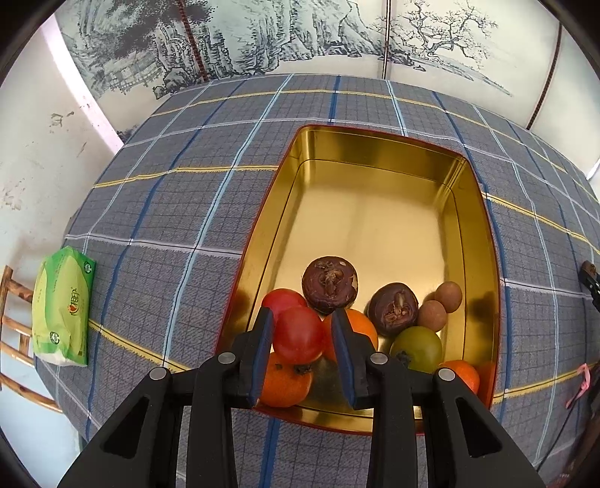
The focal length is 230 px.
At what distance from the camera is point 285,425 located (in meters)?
0.13

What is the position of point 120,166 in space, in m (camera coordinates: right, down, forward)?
(-0.328, -0.159, 0.302)

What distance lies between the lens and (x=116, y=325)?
17.2cm

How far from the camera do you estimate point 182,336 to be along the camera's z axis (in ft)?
0.55

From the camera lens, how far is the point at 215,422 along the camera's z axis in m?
0.05

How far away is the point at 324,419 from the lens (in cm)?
11.2

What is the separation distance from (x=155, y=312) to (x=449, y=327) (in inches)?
10.18

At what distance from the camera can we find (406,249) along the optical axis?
187mm

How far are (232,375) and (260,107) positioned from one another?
0.38 m

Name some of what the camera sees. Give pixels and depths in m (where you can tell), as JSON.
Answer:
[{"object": "red tomato", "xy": [281, 300], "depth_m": 0.144}, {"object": "green tissue pack", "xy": [62, 312]}, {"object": "golden tin", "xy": [375, 150], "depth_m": 0.208}, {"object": "green fruit", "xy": [418, 347], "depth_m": 0.119}, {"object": "plaid tablecloth", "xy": [180, 210], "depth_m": 0.230}]

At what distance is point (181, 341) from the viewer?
165 mm

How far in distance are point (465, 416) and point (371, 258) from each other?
149mm

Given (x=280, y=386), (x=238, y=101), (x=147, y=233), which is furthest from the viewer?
(x=238, y=101)

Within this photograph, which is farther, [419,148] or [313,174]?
[313,174]

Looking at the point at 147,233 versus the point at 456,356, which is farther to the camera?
the point at 147,233

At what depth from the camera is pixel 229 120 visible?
0.31 meters

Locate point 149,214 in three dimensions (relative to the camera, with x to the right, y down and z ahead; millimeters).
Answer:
(-184, -48, 234)

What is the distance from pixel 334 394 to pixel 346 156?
22.0 centimetres
